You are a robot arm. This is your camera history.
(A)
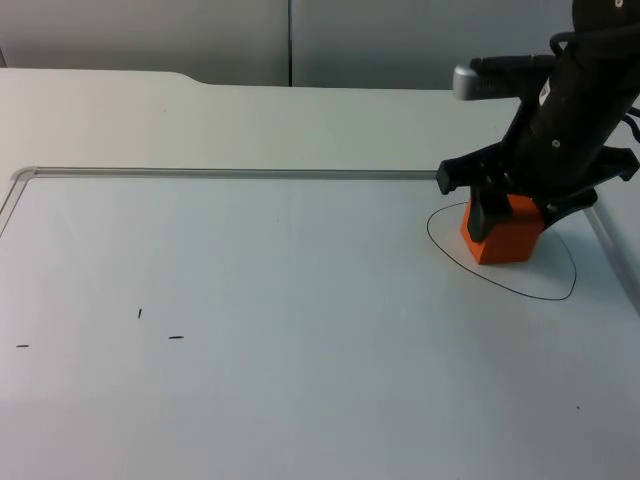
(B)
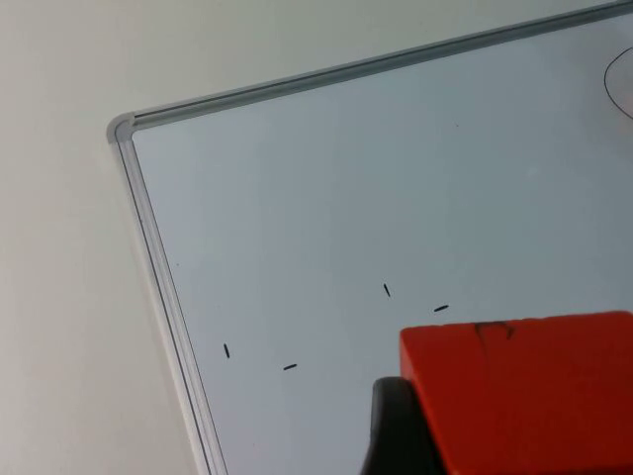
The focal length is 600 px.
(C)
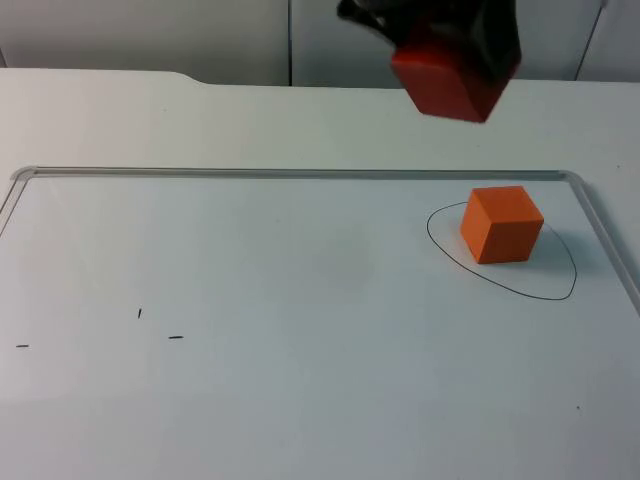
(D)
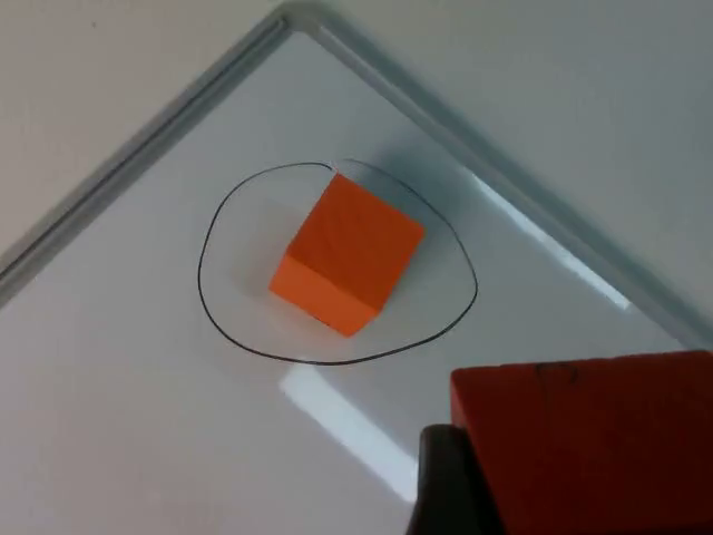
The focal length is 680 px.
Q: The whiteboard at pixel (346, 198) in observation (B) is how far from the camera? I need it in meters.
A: 0.477 metres
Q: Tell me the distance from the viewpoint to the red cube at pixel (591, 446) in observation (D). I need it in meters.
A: 0.105 metres
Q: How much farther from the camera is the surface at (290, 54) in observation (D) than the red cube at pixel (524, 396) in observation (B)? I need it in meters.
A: 0.296 metres
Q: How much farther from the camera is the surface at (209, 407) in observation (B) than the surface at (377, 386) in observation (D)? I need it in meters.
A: 0.059 metres
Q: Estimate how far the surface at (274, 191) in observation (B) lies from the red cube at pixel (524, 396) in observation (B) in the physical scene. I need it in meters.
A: 0.384 metres
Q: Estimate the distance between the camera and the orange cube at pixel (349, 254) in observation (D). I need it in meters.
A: 0.302 metres
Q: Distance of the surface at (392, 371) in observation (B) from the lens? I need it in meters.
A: 0.423 metres
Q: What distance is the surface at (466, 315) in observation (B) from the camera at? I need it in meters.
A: 0.445 metres
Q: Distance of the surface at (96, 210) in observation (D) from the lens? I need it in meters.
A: 0.337 metres
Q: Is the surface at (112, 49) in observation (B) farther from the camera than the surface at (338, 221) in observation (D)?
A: yes
